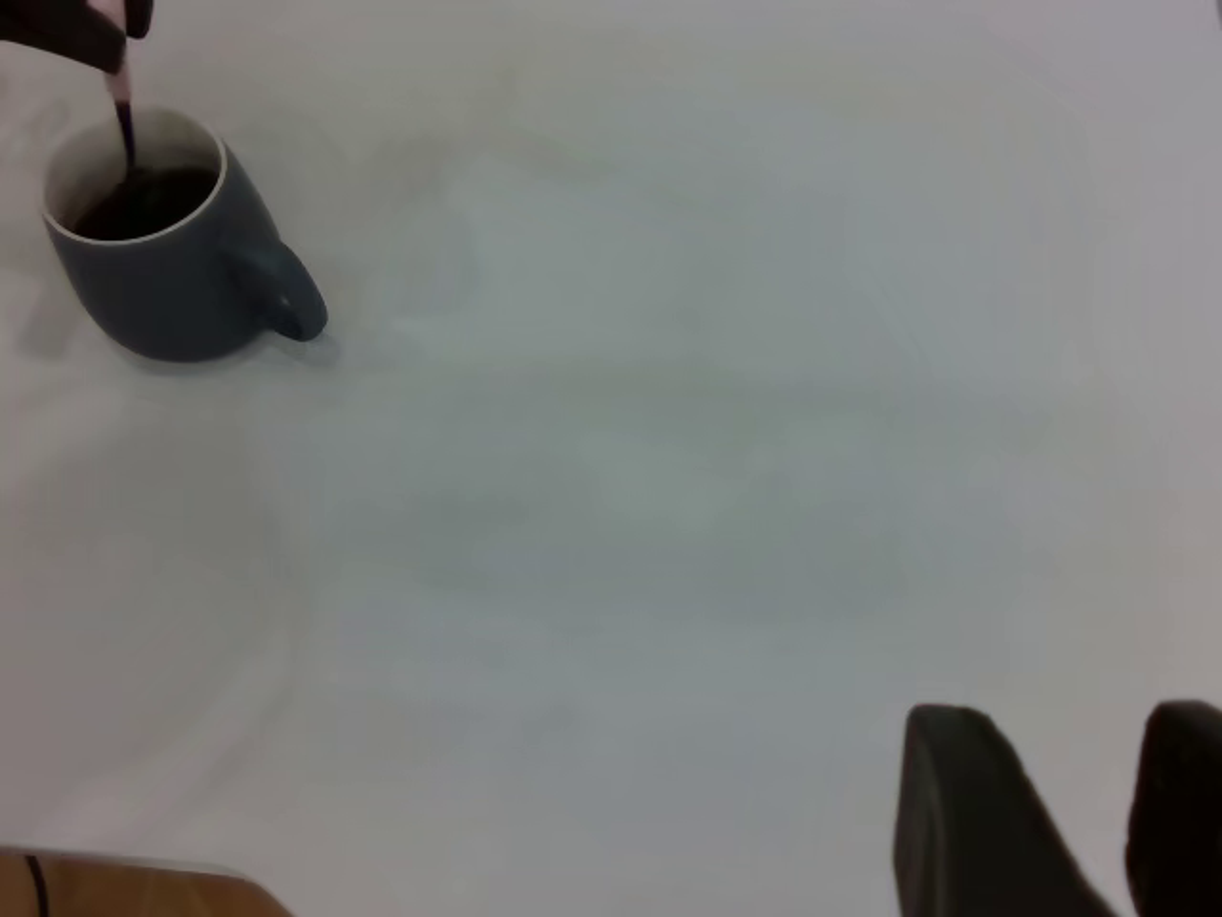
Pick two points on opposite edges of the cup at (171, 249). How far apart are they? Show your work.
Physical size ≈ 9.5 cm
Edge pixels: (83, 305), (258, 196)
Size in the image = √((258 - 83)² + (305 - 196)²) = 206 px
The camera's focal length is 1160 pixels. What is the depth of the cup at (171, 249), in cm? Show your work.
Distance = focal length × physical size / size in the image = 1160 × 9.5 / 206 = 53.5 cm
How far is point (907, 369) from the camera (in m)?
0.58
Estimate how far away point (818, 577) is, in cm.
52.3
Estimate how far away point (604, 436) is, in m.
0.56
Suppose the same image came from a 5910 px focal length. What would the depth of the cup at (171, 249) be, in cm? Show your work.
Distance = focal length × physical size / size in the image = 5910 × 9.5 / 206 = 272.5 cm
